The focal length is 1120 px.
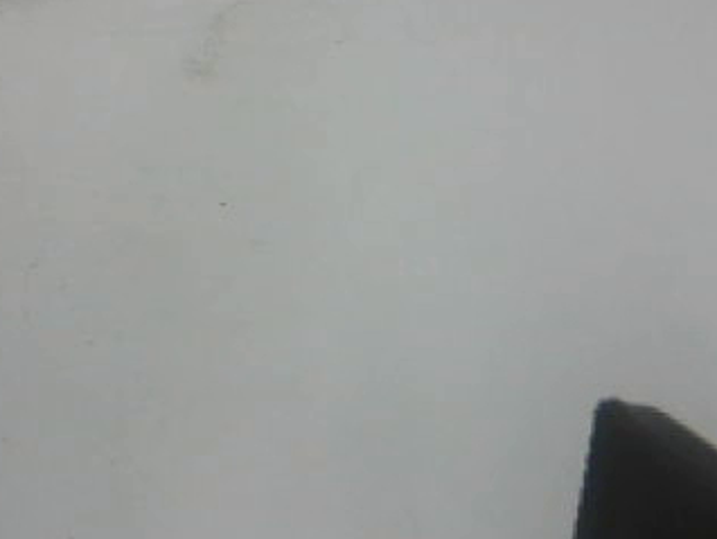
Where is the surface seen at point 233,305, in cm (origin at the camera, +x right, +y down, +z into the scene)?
(-4.7, 1.4, 42.2)

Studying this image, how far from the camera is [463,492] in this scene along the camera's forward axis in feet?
1.273

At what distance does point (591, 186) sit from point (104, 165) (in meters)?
0.201

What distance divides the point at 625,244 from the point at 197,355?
176mm

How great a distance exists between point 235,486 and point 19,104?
0.652ft

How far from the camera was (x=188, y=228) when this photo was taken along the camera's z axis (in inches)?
17.37

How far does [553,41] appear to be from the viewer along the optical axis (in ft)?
1.729

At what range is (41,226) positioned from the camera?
0.434 metres

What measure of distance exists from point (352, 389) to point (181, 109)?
15.2 centimetres

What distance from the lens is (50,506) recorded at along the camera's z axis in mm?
369

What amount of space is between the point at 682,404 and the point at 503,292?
0.073 m

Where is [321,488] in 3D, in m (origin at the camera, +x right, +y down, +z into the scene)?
(-0.013, 0.073, 0.383)

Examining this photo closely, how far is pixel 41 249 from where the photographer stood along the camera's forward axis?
428mm

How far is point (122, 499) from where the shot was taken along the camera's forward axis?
1.222 ft

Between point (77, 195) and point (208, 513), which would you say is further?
point (77, 195)

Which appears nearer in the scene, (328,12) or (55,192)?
(55,192)

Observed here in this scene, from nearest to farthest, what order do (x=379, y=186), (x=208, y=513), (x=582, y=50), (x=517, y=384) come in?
(x=208, y=513) → (x=517, y=384) → (x=379, y=186) → (x=582, y=50)

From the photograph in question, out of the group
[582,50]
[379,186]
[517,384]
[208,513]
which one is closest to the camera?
[208,513]

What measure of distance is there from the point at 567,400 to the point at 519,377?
0.70 inches

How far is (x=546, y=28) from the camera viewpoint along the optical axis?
0.532m

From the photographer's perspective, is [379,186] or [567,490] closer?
[567,490]

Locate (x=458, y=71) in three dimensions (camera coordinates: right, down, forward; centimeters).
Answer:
(4.5, -9.0, 51.0)

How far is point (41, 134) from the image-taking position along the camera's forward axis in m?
0.463
